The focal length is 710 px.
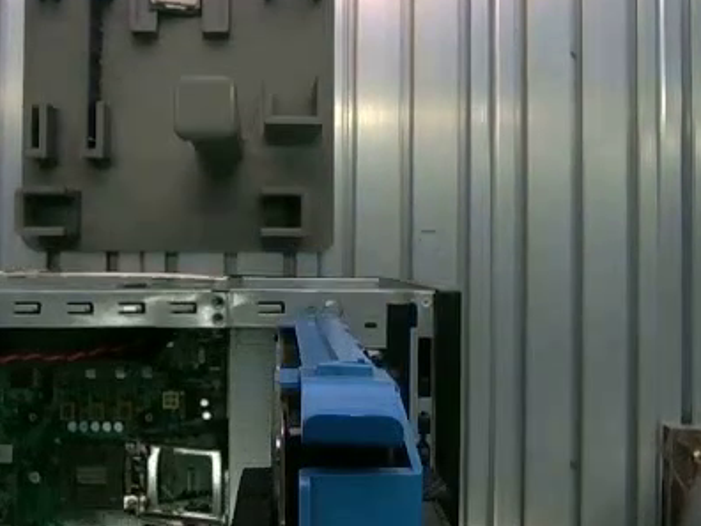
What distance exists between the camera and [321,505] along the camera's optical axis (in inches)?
4.67

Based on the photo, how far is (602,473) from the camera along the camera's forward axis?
509mm

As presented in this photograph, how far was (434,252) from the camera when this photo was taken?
491 mm

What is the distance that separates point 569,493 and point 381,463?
0.427 metres

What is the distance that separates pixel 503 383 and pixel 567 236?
0.365 ft

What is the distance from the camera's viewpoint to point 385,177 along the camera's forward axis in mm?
485

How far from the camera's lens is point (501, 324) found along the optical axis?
0.498 m

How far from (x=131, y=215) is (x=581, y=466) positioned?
35.3cm

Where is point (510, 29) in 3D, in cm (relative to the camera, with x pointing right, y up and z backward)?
(11.2, 16.4, -49.5)

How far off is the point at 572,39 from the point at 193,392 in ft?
1.170

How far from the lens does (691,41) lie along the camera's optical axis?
513 mm

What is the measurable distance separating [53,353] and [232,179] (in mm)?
198

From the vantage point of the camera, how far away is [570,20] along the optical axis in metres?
0.502

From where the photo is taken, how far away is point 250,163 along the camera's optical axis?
1.529 ft

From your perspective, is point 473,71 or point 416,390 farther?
point 473,71

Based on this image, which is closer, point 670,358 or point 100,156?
point 100,156

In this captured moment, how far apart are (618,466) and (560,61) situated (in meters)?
0.286

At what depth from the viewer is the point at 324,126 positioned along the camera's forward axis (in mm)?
474

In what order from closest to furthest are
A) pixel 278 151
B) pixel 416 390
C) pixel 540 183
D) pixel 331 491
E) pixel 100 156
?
pixel 331 491, pixel 416 390, pixel 100 156, pixel 278 151, pixel 540 183

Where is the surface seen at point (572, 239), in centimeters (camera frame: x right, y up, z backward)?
(15.4, 1.7, -50.4)

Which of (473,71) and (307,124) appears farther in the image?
(473,71)

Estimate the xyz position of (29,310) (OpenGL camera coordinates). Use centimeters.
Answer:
(-13.7, -2.0, -28.9)

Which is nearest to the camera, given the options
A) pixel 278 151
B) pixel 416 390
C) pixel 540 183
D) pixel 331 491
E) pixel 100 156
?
pixel 331 491
